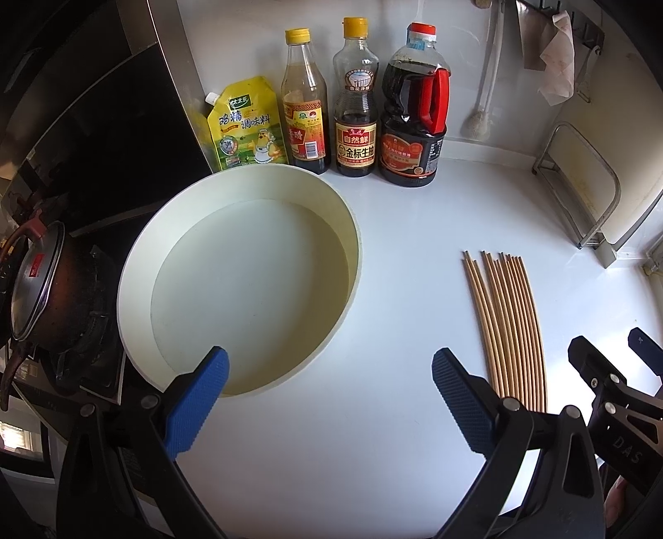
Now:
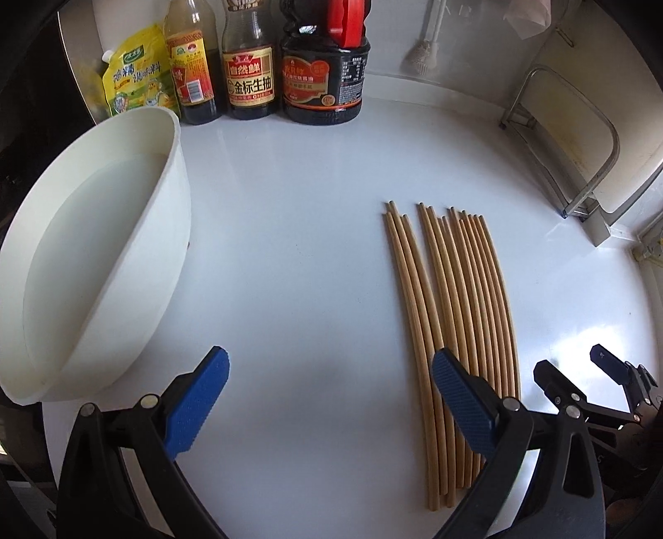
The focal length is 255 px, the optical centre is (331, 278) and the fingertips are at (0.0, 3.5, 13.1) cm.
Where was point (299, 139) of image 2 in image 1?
[392, 196]
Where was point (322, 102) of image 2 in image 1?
[414, 172]
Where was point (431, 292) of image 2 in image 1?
[495, 319]
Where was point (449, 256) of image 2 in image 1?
[502, 289]
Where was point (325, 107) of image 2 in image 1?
[415, 175]
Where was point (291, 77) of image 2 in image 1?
[392, 150]
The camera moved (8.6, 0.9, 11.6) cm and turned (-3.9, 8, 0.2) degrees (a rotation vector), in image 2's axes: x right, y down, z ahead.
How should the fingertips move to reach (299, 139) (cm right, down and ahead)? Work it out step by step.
In image 1: (392, 196)
Lens distortion: too large to triangulate
Depth ≈ 24.9 cm
Right of the camera ≈ -3.5 cm
Down from the camera ≈ -15.3 cm
Offset = (right, down, depth) - fingertips = (-3.5, -15.3, 24.9) - (0.0, 3.5, 13.1) = (-3.5, -18.8, 11.8) cm
Between the fingers? no
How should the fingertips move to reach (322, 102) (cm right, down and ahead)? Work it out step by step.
In image 1: (414, 172)
Lens distortion: too large to triangulate
Depth ≈ 23.2 cm
Right of the camera ≈ -0.9 cm
Down from the camera ≈ -19.3 cm
Offset = (right, down, depth) - fingertips = (-0.9, -19.3, 23.2) - (0.0, 3.5, 13.1) = (-0.9, -22.8, 10.1) cm
Between the fingers? no
